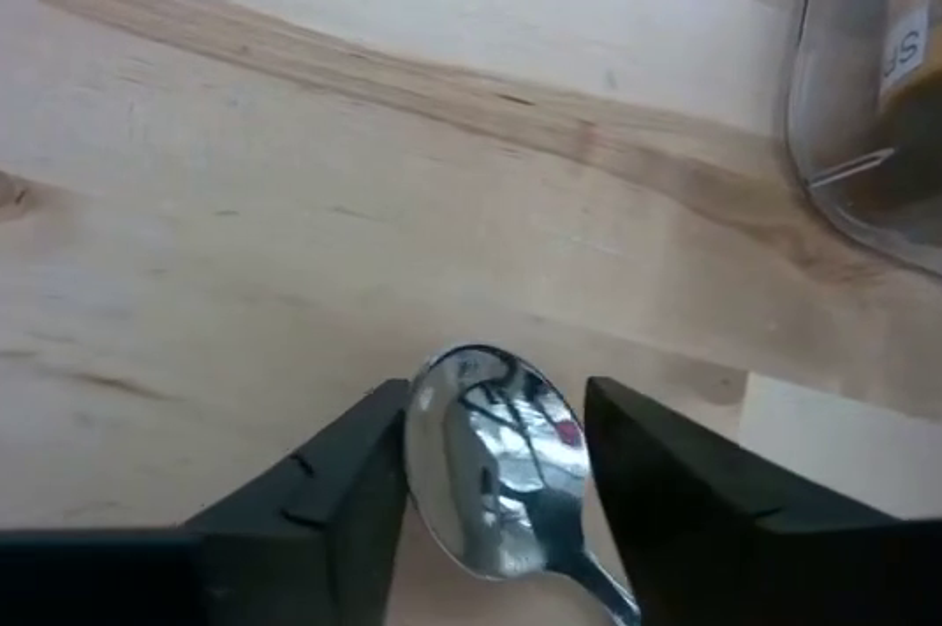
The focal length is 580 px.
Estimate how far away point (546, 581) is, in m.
0.114
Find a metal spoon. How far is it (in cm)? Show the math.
Position in the image: (493, 461)
Endpoints: (428, 527), (589, 476)
Size in the image = √((589 - 428)² + (527 - 476)²) = 169 px
Real size ≈ 3.0 cm
Distance = focal length × real size / size in the image = 580 × 3.0 / 169 = 10.3 cm
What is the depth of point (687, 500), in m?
0.070
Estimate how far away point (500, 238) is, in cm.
11.7
